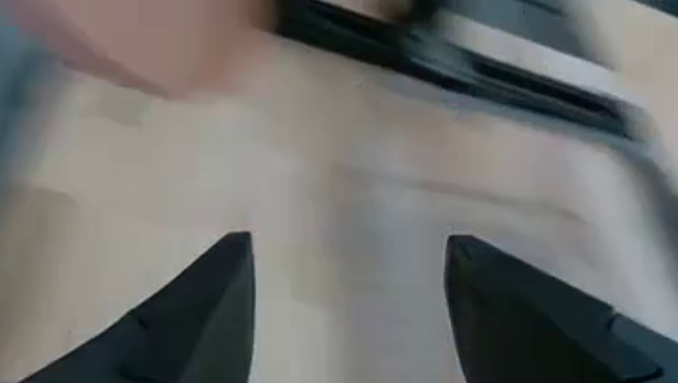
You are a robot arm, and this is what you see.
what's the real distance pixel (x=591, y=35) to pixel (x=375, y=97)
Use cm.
roughly 58.4 cm
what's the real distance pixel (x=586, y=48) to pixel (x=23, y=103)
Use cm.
roughly 90.2 cm
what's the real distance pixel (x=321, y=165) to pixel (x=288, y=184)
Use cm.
roughly 4.8 cm
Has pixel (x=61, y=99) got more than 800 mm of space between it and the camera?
nope
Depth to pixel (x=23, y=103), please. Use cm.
roughly 52.3 cm
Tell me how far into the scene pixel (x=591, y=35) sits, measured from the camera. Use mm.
roughly 1115 mm
